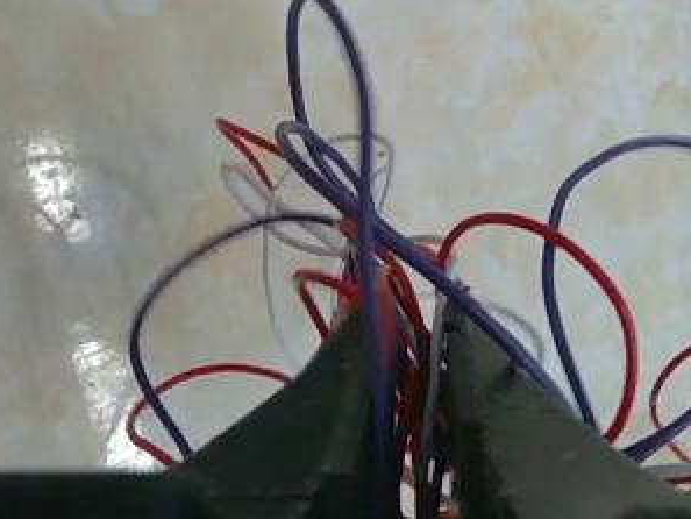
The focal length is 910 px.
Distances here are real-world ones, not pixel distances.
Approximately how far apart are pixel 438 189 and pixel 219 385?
10.2cm

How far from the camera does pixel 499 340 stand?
120 mm

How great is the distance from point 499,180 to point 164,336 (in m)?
0.14

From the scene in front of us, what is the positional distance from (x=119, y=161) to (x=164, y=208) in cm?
1.7

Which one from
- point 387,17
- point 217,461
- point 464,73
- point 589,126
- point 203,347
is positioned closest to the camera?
point 217,461

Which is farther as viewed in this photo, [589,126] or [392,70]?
[589,126]

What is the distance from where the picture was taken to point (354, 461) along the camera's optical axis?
88mm

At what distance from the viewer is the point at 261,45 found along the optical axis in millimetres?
264

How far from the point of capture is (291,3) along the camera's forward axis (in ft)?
0.89

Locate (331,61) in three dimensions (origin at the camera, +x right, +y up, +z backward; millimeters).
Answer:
(-4, 61, -280)

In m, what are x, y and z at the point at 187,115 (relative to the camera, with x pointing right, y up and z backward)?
(-0.043, 0.040, -0.250)

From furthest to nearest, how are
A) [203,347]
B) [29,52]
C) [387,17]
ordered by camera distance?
[387,17] → [203,347] → [29,52]

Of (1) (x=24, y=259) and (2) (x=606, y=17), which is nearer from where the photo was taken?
(1) (x=24, y=259)

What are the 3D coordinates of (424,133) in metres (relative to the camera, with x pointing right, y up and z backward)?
(0.027, 0.043, -0.305)

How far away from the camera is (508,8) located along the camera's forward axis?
1.079 feet

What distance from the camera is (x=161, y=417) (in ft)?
0.81

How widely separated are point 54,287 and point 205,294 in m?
0.04

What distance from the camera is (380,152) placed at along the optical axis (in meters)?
0.29

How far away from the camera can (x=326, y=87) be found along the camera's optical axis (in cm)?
27.9

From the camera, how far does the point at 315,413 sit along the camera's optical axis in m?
0.10

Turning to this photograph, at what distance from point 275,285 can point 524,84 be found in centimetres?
13.2
